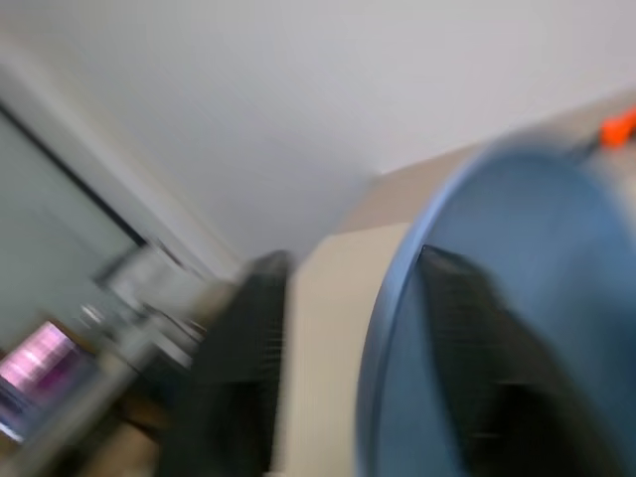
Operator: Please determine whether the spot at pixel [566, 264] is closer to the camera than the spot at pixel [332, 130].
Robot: yes
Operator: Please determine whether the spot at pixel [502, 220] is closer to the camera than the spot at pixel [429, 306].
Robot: no
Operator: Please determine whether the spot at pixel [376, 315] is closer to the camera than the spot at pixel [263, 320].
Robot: no
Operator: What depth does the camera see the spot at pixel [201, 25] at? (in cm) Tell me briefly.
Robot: The depth is 82.3 cm.
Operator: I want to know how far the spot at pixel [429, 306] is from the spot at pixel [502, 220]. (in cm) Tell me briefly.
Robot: roughly 6.6 cm
